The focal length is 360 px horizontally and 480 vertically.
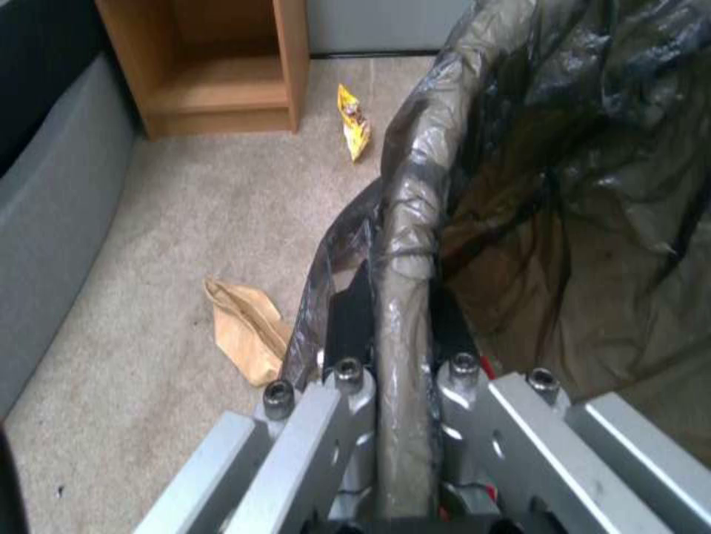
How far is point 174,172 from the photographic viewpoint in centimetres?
85.1

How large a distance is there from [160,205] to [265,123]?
293 mm

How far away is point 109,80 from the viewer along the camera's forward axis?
0.795 meters

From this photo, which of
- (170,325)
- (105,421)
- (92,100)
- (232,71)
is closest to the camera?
(105,421)

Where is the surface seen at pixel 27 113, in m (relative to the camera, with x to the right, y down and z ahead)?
(-0.561, -0.201, 0.613)

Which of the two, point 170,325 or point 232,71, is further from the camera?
point 232,71

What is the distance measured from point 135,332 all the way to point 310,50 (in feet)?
2.612

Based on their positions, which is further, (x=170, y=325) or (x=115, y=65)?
(x=115, y=65)

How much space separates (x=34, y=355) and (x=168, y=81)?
597 millimetres

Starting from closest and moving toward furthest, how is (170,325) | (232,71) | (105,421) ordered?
(105,421)
(170,325)
(232,71)

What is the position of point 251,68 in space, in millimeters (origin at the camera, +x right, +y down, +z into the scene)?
(-280, -407, 973)

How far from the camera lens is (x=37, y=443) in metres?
0.541

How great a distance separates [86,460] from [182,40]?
2.906 ft

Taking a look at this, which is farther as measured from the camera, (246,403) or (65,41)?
(65,41)

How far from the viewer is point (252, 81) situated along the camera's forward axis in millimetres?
939

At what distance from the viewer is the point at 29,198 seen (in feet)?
1.919

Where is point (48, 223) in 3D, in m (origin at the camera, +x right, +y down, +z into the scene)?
(-0.527, -0.061, 0.616)

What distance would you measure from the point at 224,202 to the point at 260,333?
0.996 ft

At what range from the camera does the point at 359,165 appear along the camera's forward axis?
853 millimetres

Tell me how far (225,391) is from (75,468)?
21.9 centimetres

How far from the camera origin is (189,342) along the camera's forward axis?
61.9 centimetres

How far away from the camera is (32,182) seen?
590 mm

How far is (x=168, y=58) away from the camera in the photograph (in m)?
0.971
